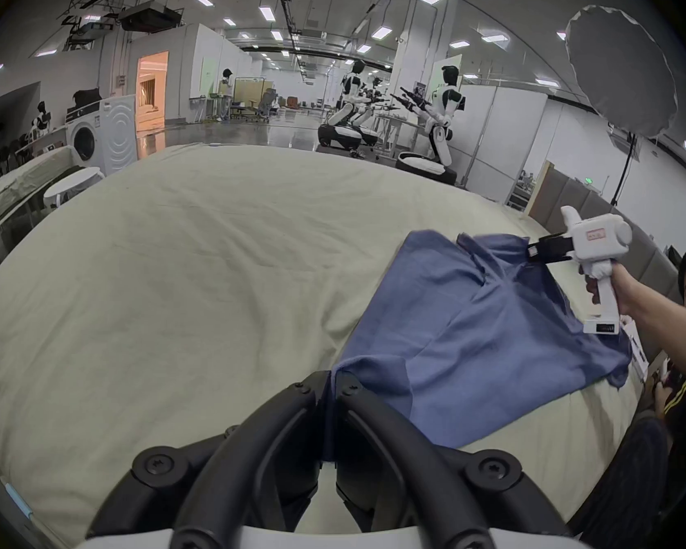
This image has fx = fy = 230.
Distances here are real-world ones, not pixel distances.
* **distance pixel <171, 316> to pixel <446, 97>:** 111.7 inches
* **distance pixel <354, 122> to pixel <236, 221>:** 199.8 inches
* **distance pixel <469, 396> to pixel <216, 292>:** 10.3 inches
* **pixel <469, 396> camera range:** 6.2 inches
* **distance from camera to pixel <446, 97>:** 72.4 inches
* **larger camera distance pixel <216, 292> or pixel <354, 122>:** pixel <354, 122>
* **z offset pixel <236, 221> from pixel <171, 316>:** 6.2 inches
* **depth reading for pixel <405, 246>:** 14.2 inches
